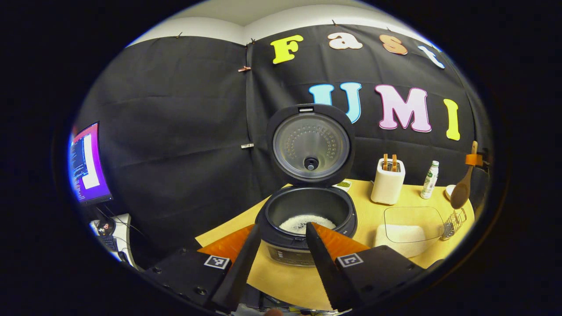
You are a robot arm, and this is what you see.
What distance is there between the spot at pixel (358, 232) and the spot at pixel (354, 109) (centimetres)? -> 70.4
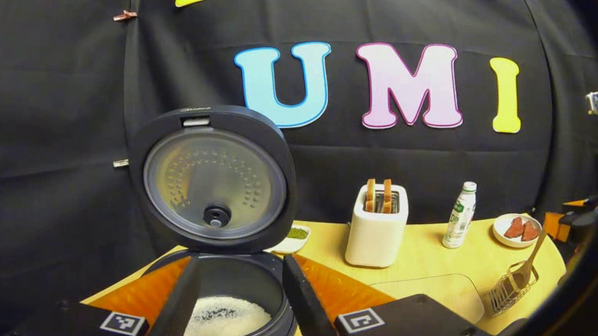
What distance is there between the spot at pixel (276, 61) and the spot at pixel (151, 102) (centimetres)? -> 55.1
